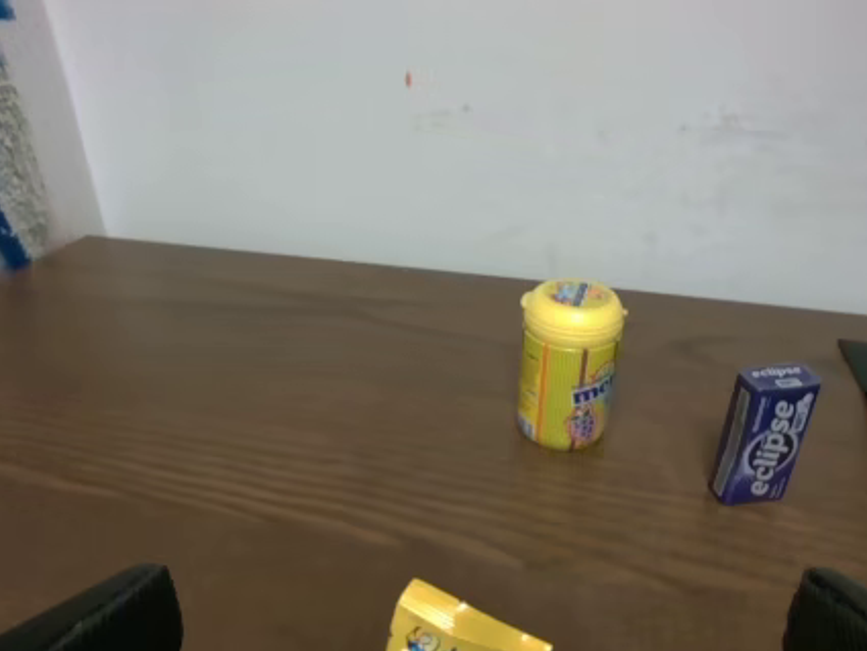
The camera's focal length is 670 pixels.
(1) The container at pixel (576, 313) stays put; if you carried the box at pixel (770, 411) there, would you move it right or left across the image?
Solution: Left
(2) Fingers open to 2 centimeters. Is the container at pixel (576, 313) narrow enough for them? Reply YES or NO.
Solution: NO
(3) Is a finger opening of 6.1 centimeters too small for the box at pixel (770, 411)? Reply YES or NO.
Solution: NO
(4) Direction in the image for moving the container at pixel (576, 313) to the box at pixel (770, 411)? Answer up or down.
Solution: Down
